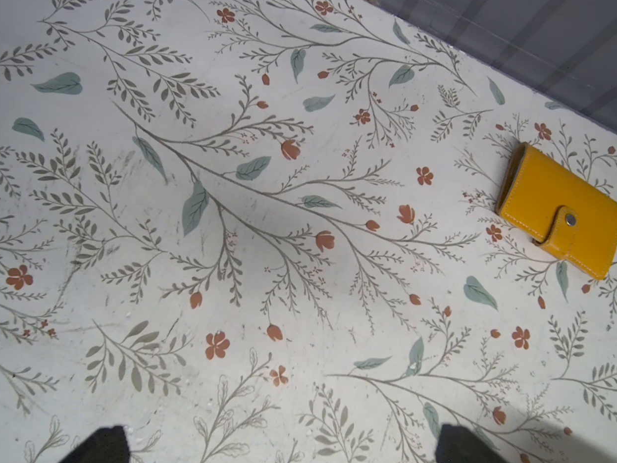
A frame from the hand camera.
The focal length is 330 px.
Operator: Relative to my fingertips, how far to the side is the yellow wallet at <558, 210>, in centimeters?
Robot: right: 23.5 cm
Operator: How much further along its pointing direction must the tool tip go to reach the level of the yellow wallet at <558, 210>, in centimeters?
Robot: roughly 20.2 cm
